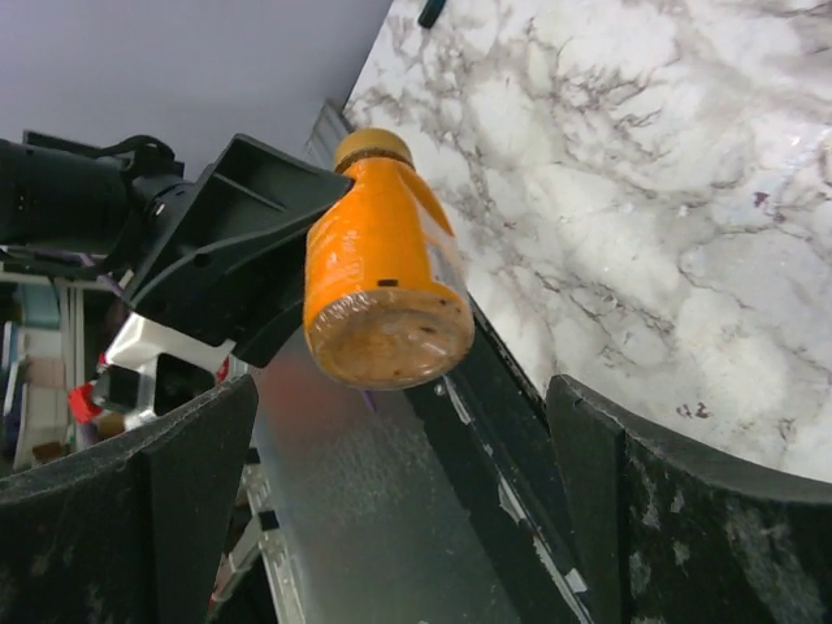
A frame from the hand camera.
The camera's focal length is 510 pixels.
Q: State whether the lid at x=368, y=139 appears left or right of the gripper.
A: left
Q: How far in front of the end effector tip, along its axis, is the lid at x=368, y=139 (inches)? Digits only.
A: 5.3
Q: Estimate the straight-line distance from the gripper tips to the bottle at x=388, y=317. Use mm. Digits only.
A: 31
